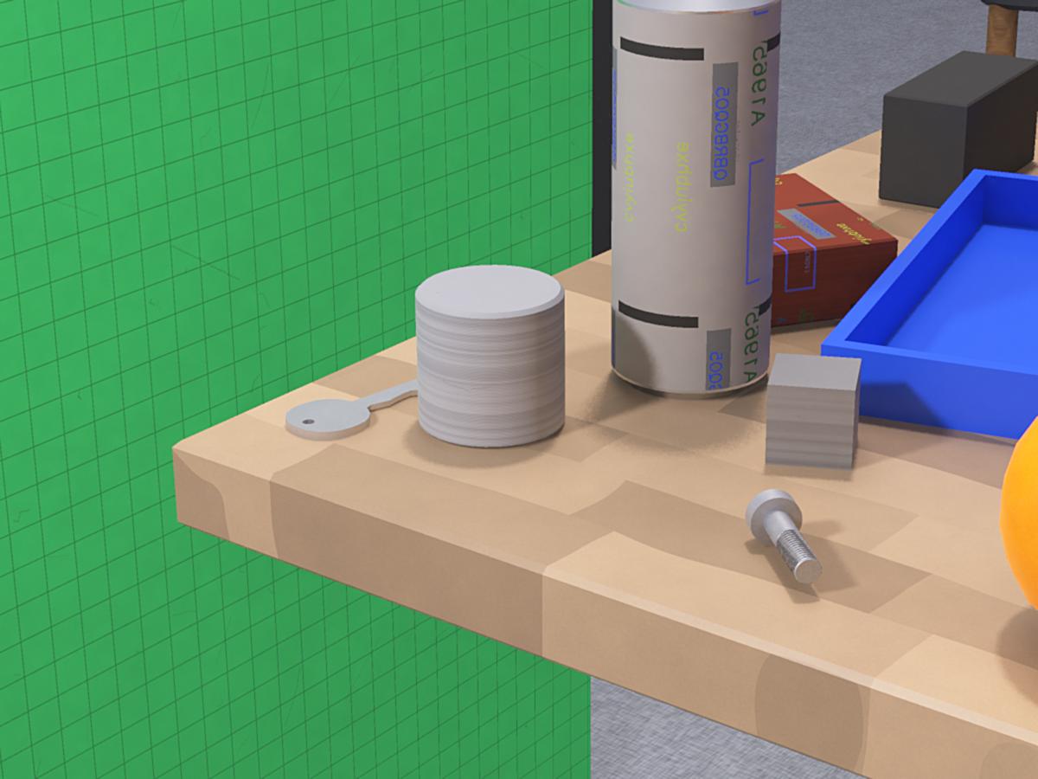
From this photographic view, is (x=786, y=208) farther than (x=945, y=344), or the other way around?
(x=786, y=208)

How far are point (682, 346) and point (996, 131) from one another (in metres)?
0.271

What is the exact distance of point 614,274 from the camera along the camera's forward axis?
0.756m

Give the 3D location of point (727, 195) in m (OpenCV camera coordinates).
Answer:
(0.066, -0.061, 0.726)

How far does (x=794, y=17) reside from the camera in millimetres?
3968

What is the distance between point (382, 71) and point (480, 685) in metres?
0.438

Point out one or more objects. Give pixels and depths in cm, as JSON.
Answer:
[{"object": "block", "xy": [812, 411], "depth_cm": 69.8}, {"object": "cylinder", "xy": [490, 356], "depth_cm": 70.7}]

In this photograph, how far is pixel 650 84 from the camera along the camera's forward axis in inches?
28.19

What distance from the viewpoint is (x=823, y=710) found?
0.596 metres

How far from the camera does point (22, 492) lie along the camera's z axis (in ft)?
3.802

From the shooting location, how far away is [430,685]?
1.478 metres

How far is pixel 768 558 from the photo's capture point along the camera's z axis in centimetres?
64.8

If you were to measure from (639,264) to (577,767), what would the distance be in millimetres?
956

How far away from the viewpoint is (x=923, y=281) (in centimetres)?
83.4

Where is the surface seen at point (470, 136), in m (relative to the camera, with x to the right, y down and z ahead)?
(-0.029, -0.152, 1.381)

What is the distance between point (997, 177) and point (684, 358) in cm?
22.1

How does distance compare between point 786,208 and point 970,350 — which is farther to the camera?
point 786,208
